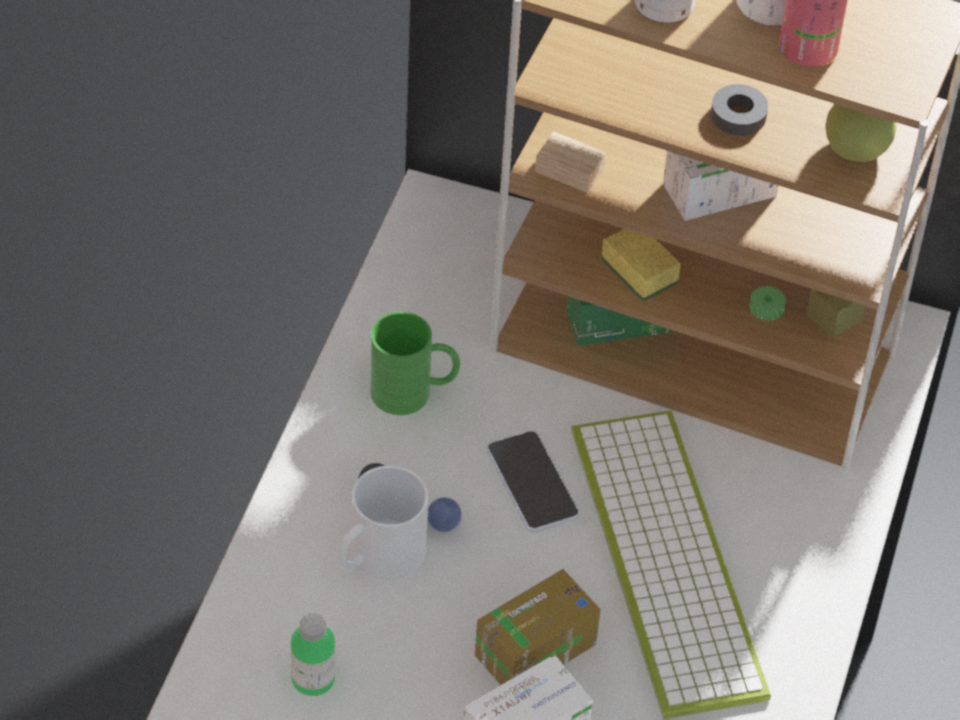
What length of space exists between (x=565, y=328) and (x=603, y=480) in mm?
250

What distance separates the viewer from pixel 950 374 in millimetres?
4635

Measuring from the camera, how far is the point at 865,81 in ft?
10.09

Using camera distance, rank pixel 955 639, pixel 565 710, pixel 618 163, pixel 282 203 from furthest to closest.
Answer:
1. pixel 282 203
2. pixel 955 639
3. pixel 618 163
4. pixel 565 710

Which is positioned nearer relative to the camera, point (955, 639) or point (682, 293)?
point (682, 293)

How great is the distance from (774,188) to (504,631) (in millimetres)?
620

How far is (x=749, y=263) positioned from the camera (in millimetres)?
3304

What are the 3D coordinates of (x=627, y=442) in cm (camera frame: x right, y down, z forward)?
(18.3, 10.2, 349.5)

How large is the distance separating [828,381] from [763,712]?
1.650 ft

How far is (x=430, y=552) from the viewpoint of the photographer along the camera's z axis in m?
3.40

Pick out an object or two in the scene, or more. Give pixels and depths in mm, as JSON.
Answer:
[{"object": "phone", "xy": [532, 481], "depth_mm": 3461}]

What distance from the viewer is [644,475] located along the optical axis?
3.46 m

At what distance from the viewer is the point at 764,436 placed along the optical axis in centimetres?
352.1

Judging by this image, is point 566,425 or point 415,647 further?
point 566,425

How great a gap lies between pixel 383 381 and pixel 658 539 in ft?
1.29

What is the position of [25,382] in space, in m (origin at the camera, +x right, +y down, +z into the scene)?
(-0.732, 0.036, 4.545)

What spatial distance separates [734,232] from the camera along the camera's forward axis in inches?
131.09

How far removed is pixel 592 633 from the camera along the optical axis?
3292mm
